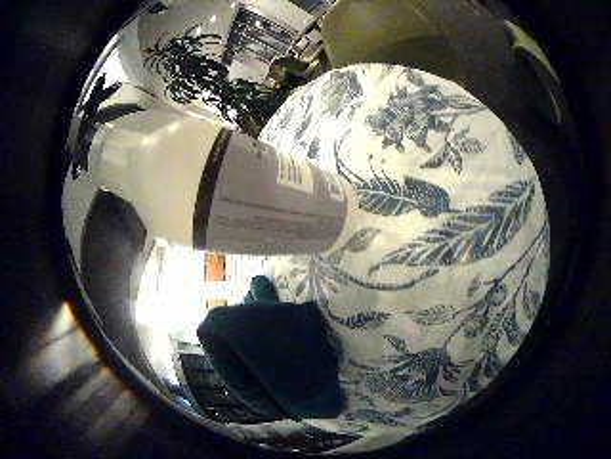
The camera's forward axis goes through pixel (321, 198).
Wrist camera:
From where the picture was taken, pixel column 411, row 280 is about 8cm away.
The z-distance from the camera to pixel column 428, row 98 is 10cm.
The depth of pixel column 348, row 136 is 16cm.
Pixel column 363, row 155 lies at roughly 14cm from the camera.
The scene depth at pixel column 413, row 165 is 10cm.
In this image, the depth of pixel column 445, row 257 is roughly 7cm.
